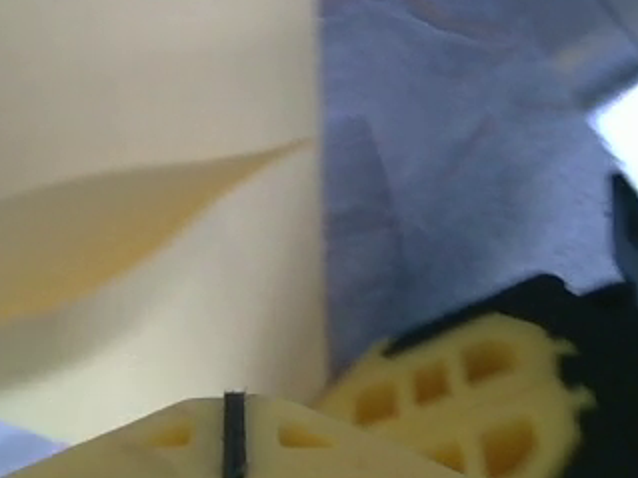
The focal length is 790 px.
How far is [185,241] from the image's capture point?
5.25 inches

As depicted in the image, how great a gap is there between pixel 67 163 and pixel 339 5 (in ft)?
0.21

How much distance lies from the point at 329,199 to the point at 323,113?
1.8cm

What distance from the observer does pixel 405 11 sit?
16.2 centimetres

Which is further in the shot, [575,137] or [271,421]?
[575,137]

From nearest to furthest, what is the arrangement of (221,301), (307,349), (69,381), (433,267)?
1. (69,381)
2. (221,301)
3. (307,349)
4. (433,267)

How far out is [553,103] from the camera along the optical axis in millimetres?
218

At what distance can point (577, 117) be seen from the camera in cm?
23.0

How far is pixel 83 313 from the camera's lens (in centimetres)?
12.1

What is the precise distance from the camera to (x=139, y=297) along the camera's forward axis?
0.13m

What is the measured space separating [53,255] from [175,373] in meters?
0.04

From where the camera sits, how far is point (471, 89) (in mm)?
187

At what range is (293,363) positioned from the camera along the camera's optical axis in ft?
0.53

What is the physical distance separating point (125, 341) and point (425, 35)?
0.298ft

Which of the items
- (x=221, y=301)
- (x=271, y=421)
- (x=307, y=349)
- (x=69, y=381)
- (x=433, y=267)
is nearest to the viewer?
(x=271, y=421)

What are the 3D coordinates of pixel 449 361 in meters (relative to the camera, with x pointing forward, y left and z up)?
(0.156, -0.024, -0.023)

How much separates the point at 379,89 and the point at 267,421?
9.4cm

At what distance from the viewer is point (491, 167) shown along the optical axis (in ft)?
0.66

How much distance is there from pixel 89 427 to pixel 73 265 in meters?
0.03

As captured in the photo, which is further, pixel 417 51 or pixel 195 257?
pixel 417 51

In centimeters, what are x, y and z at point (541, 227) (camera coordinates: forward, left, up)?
(22.9, -6.1, 0.4)

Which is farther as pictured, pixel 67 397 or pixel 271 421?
pixel 67 397

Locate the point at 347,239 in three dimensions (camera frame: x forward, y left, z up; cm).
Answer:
(16.6, -0.5, 0.0)
